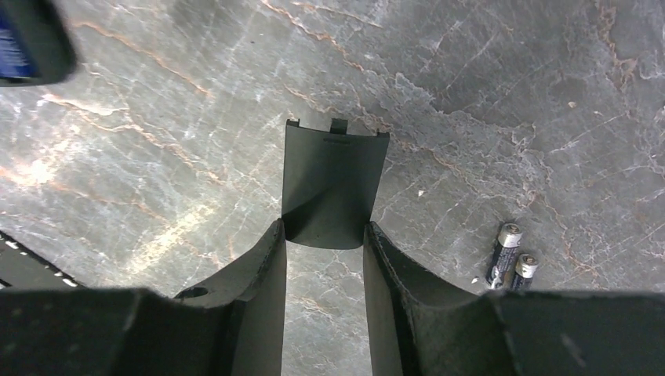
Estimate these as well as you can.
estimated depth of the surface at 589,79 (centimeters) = 14.0
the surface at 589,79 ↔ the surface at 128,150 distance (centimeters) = 21.7
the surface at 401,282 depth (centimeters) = 8.2
